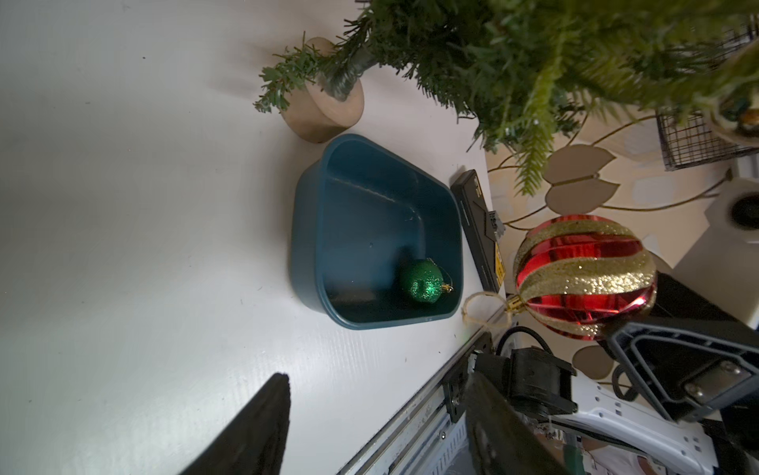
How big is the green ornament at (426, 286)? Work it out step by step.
True size ≈ 5.4 cm
Endpoints: (411, 263), (435, 301)
Size in the image = √((435 - 411)² + (301 - 263)²) = 45 px
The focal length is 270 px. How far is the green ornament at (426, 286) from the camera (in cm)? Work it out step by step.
Depth = focal length × true size / size in the image = 270 × 5.4 / 45 = 32.4 cm
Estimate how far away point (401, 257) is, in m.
0.375
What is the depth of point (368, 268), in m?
0.326
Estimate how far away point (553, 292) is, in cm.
15.8
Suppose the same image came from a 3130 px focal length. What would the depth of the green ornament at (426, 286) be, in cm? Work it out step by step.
Depth = focal length × true size / size in the image = 3130 × 5.4 / 45 = 375.6 cm
